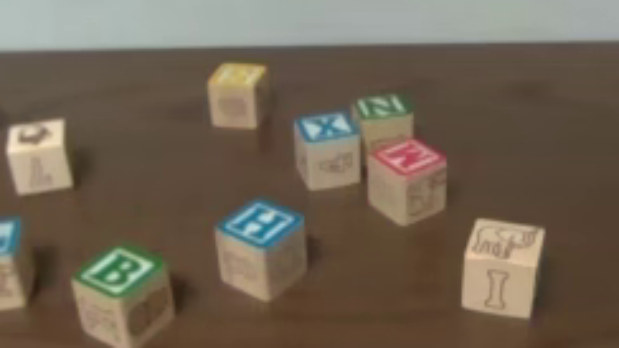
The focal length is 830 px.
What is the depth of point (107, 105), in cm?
55.1
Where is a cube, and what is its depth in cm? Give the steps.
Position in the image: (260, 237)
Edge pixels: (261, 201), (261, 298)
Size in the image = 298 - 201 = 97 px
Actual size ≈ 4.4 cm
Distance = focal length × actual size / size in the image = 830 × 4.4 / 97 = 37.6 cm
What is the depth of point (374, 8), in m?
0.610
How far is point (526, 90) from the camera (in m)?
0.543
